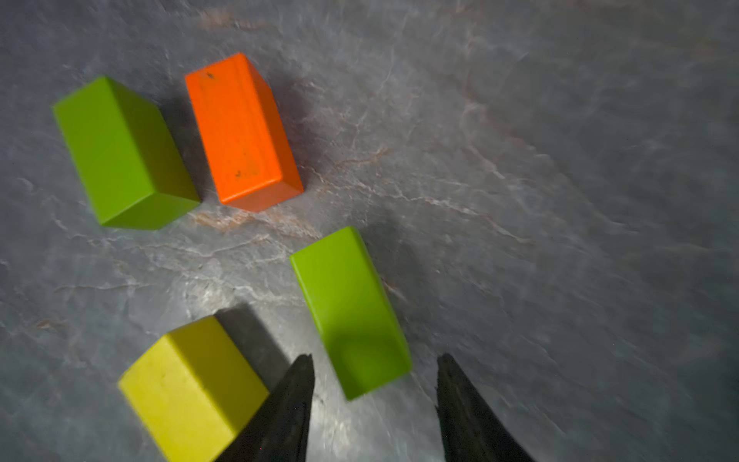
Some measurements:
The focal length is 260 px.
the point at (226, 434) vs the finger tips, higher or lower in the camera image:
lower
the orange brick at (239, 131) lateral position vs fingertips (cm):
left 5.8
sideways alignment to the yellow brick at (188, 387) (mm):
left 77
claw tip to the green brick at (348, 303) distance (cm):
2.5
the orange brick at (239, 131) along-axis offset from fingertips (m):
0.056
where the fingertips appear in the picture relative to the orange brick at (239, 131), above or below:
below
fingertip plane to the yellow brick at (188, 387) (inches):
0.2
